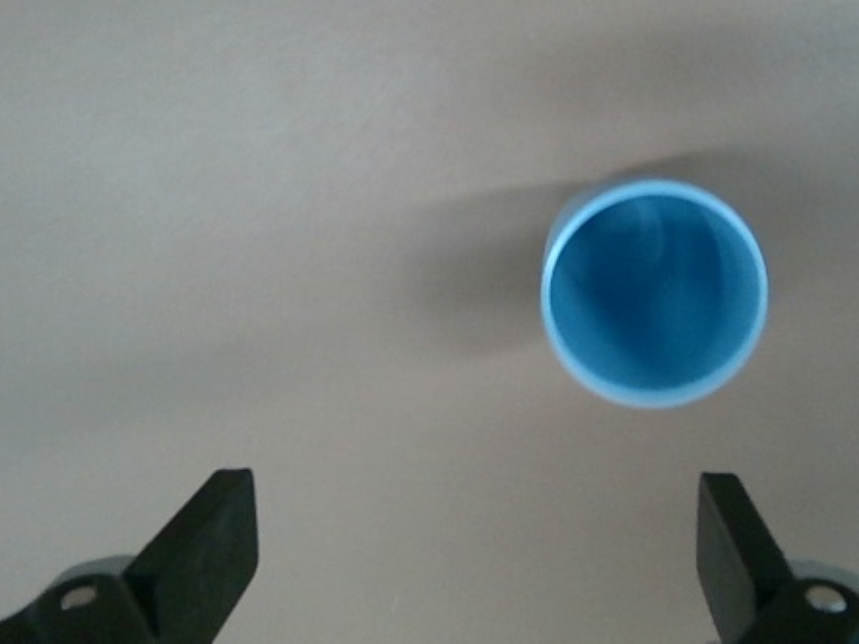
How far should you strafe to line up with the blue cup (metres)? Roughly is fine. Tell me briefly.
Estimate: 0.07 m right.
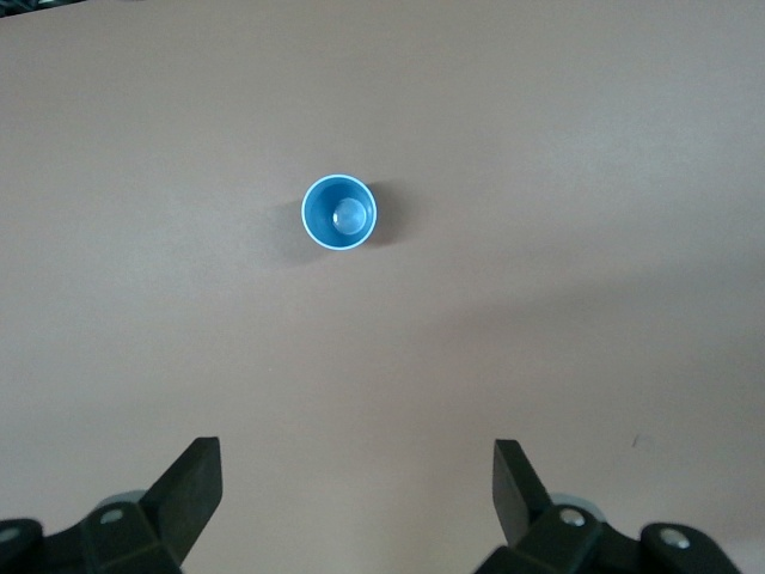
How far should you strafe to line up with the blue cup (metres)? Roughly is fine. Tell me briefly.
Estimate: 0.05 m left.
